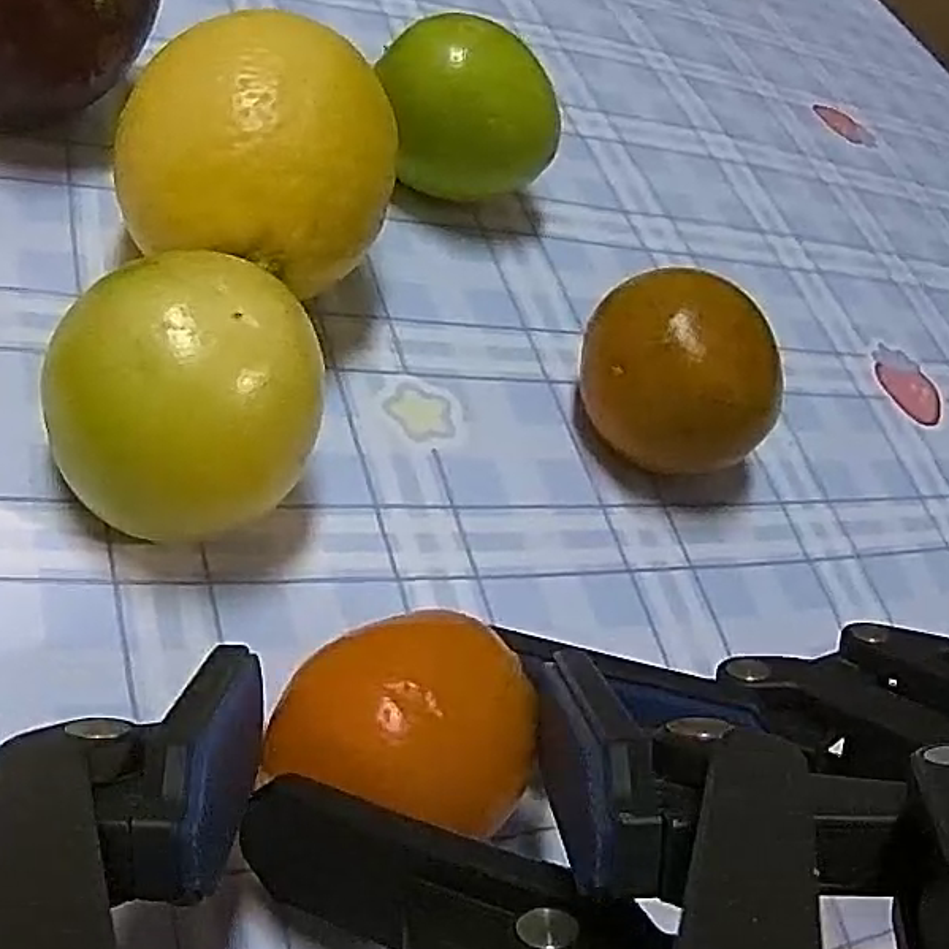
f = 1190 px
Prompt: Packing a shelf left to right in the order shown in the photo, does the lemon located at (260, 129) go in before or after the dark purple fruit located at (22, 8)? Answer in JSON.
Response: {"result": "after"}

Prompt: Listing them left to right as the camera sees them, which should I name first, the apple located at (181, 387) or the dark purple fruit located at (22, 8)? Answer in JSON.
Response: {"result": "the dark purple fruit"}

Prompt: If an object sitting exactly at the photo's centre swapped places with the lemon, which way would that object move, left or right? Answer in JSON.
Response: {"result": "left"}

Prompt: If y counts upward from the bottom of the image, does max(y of the apple, y of the dark purple fruit located at (22, 8)) equal the y of the apple? Answer in JSON.
Response: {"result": "no"}

Prompt: In OpenGL-style texture coordinates with v = 0 at the bottom of the image, which has the smaller v, the dark purple fruit located at (22, 8) or the apple? Answer in JSON.
Response: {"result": "the apple"}

